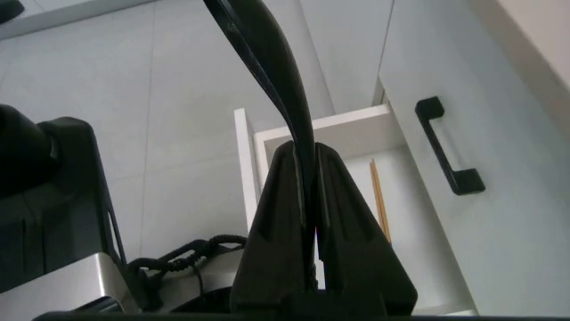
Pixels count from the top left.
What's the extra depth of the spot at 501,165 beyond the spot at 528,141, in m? 0.030 m
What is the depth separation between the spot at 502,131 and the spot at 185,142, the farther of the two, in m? 0.936 m
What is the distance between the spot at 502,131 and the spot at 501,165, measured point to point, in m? 0.026 m
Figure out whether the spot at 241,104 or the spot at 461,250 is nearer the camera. the spot at 461,250
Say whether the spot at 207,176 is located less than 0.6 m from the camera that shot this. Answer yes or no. no
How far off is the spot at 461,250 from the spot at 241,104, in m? 0.969 m
